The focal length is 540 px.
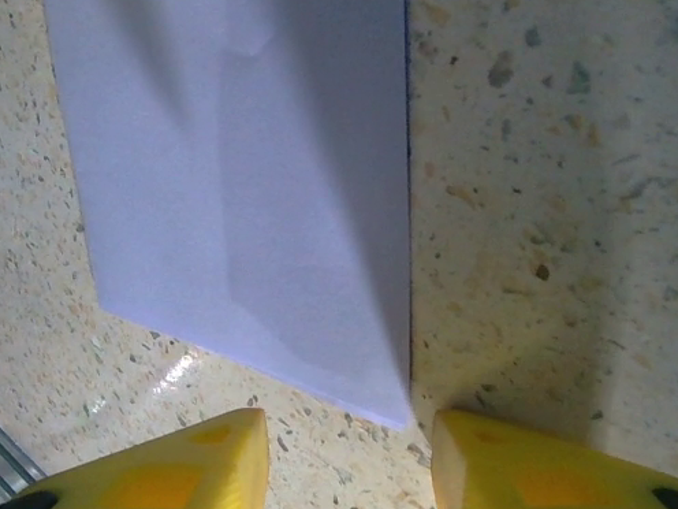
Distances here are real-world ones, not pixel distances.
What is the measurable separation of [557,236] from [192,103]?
0.07m

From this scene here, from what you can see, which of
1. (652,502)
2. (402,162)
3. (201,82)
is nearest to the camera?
(652,502)

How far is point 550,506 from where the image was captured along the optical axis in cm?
6.2

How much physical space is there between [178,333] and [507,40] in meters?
0.10

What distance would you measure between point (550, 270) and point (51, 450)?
22.3 centimetres

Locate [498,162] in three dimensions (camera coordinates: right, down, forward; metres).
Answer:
(0.022, -0.013, 0.073)

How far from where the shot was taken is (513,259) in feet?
0.25

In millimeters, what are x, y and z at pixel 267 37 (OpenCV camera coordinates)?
(-12, -37, 89)

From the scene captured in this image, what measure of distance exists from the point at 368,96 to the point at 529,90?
0.03 meters

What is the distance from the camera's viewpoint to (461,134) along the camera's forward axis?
0.07 m

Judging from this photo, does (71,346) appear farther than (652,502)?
Yes

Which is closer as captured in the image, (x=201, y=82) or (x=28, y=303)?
(x=201, y=82)

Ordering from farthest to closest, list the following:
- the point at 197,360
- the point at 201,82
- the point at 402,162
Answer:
the point at 197,360
the point at 201,82
the point at 402,162

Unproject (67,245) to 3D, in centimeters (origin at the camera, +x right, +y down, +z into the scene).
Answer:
(-8.0, -0.3, 15.6)

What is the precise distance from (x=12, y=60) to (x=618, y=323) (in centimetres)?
15.8

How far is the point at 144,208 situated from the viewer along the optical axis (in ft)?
0.42

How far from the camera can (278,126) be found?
0.309ft

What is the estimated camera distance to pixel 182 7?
0.324 ft

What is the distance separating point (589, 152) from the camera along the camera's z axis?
66 mm

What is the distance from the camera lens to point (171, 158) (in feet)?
0.38

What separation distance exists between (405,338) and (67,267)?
116 millimetres

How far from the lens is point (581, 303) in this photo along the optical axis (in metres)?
0.07

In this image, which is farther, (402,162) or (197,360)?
(197,360)
